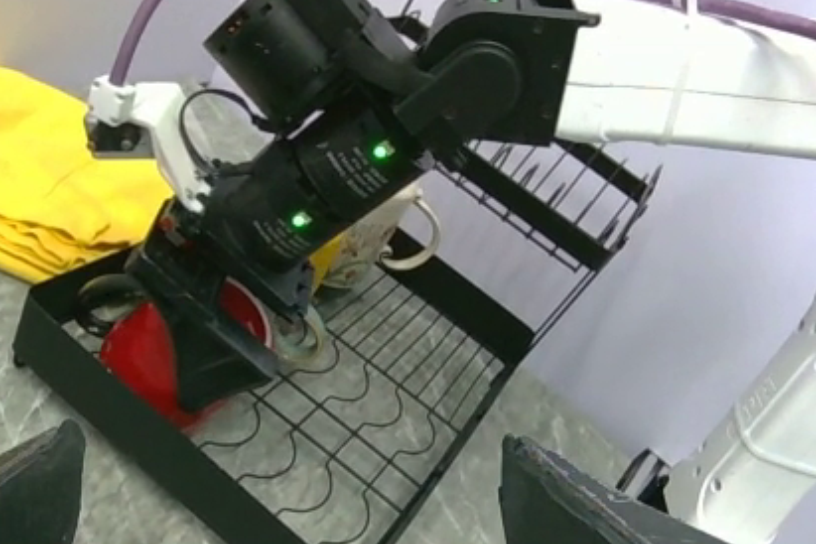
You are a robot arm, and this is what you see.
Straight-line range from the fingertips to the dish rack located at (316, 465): 43.3 centimeters.
